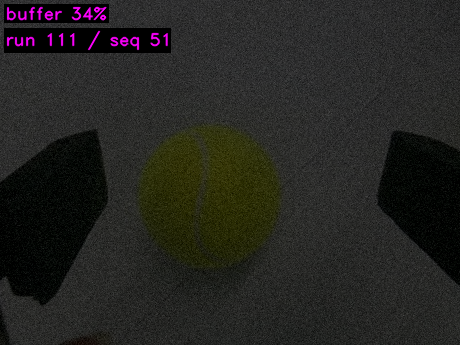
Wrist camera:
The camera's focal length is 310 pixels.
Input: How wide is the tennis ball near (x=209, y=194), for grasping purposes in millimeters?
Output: 61 millimetres.
